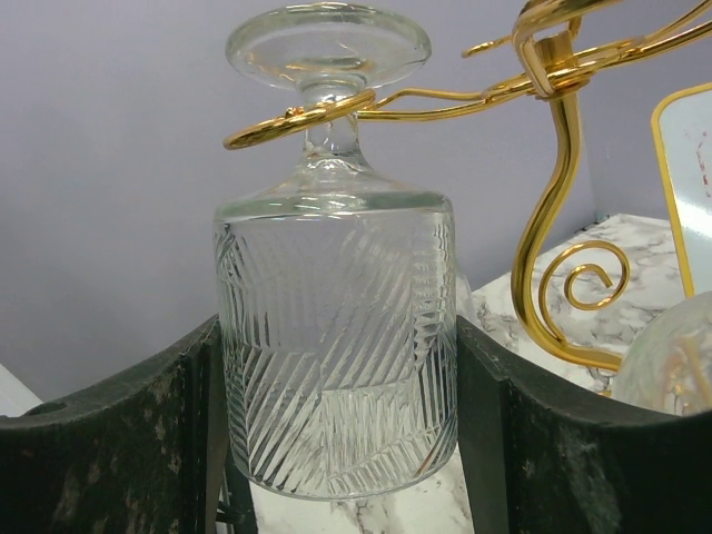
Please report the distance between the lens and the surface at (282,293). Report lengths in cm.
Roughly 10.2 cm.
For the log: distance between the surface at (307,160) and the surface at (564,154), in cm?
Roughly 11.4 cm.
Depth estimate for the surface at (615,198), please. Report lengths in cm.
Roughly 75.7 cm.
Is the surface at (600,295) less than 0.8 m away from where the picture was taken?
Yes.
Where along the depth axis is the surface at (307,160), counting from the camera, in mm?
Roughly 118 mm.
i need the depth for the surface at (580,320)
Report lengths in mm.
Roughly 529 mm.
